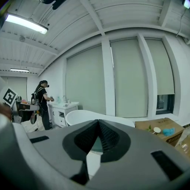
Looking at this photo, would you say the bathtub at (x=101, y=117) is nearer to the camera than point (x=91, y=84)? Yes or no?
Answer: Yes
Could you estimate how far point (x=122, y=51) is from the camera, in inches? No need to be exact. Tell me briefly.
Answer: From the lens, point (x=122, y=51) is about 44 inches away.
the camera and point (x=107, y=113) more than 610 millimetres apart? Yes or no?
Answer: Yes
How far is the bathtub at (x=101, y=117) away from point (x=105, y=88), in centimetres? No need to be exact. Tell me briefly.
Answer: Taking depth into account, the bathtub at (x=101, y=117) and point (x=105, y=88) are 68 centimetres apart.
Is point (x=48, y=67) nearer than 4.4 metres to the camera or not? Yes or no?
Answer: Yes
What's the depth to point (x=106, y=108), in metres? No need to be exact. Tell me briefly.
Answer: The distance from the camera to point (x=106, y=108) is 1.32 metres.
